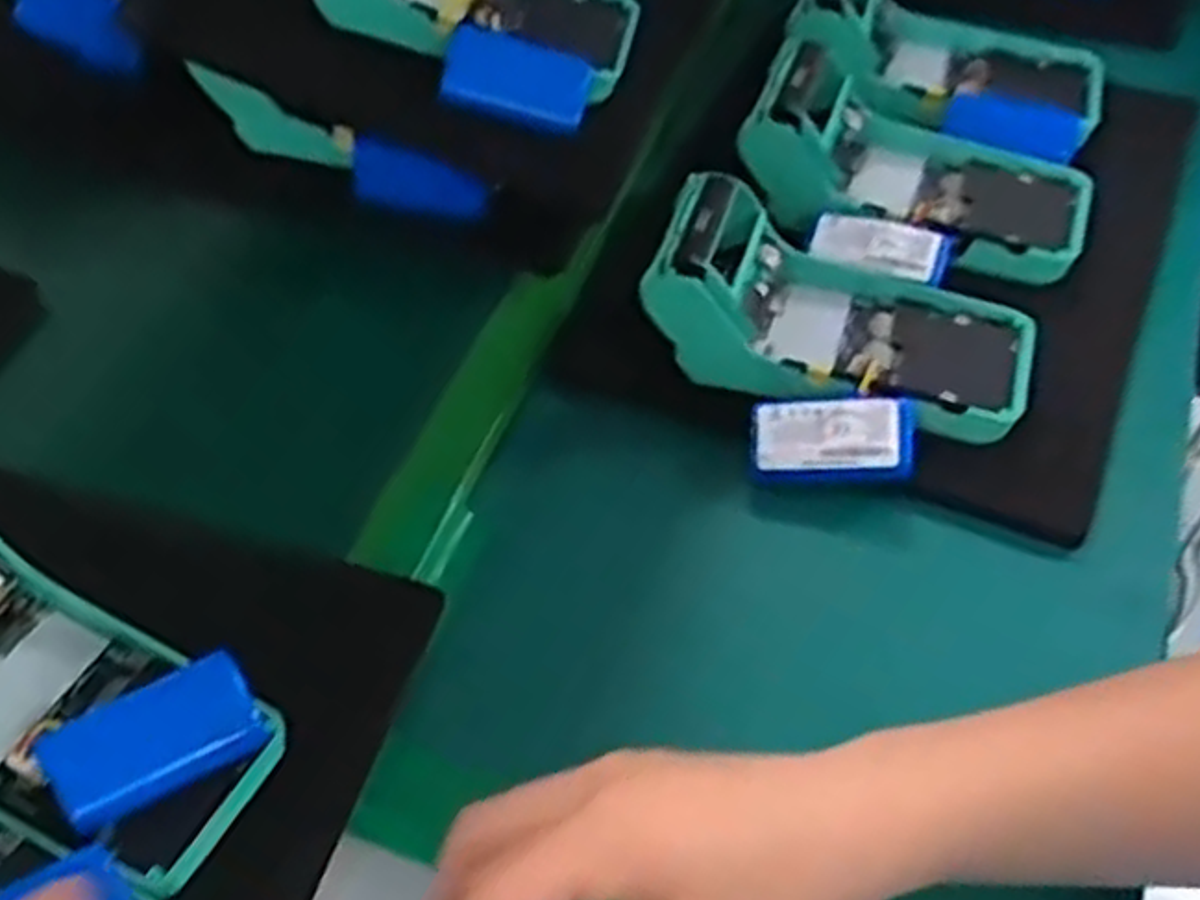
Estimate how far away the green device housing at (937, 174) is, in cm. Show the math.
Edges: (750, 111), (1073, 267)
Real span: about 17.7 cm
Span in the image = sqrt((1073 - 750)^2 + (267 - 111)^2) = 359 px
Focal length: about 1180 px
Distance = focal length * real span / span in the image = 1180 * 17.7 / 359 = 58.2 cm
